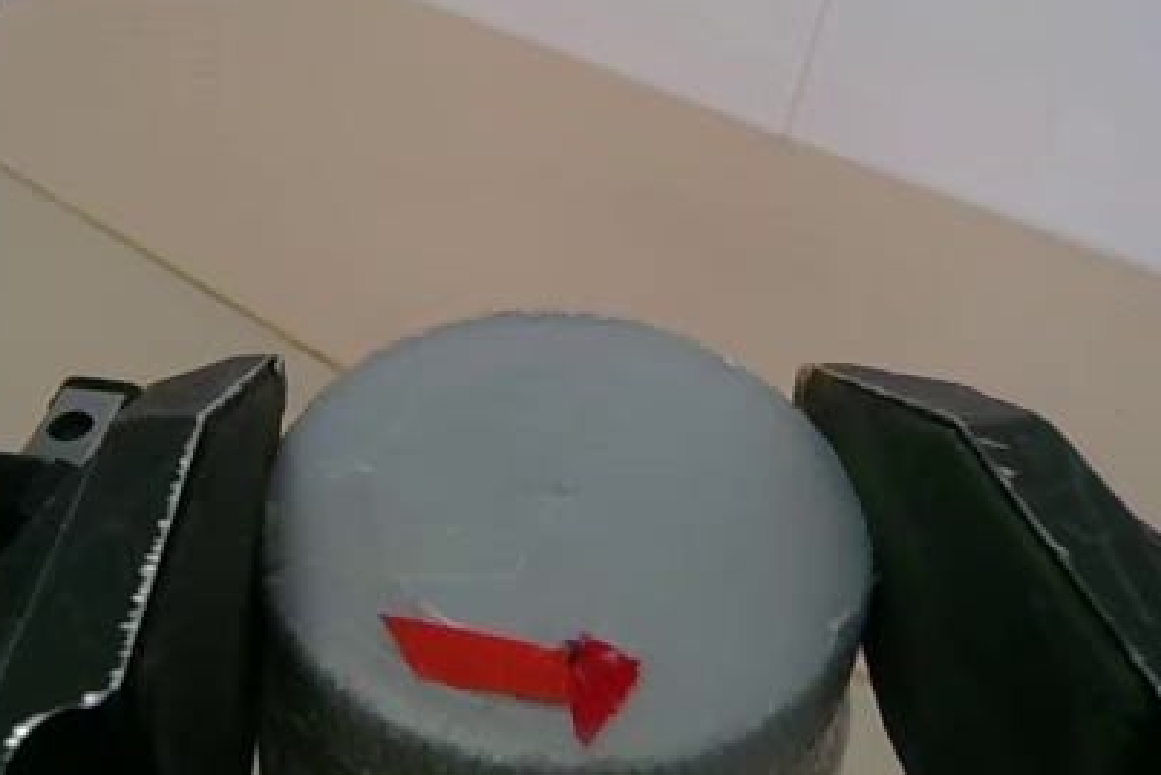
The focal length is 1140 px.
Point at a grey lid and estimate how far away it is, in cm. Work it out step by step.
Location: (566, 571)
Opposite edges: (266, 580), (868, 580)
Size in the image = 868 - 266 = 602 px
Real size ~ 4.3 cm
Distance from the camera = focal length * real size / size in the image = 1140 * 4.3 / 602 = 8.1 cm
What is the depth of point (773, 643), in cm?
7.6
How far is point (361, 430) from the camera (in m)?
0.09
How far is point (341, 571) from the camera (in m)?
0.08
